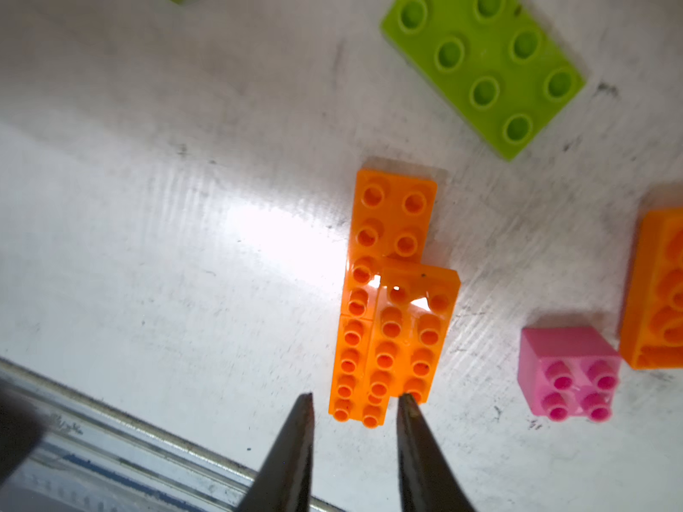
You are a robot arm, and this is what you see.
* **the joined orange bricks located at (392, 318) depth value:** 11.8 cm
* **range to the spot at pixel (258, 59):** 11.1 cm
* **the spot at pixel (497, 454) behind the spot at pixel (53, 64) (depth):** 4.6 cm
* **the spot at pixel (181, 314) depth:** 16.2 cm
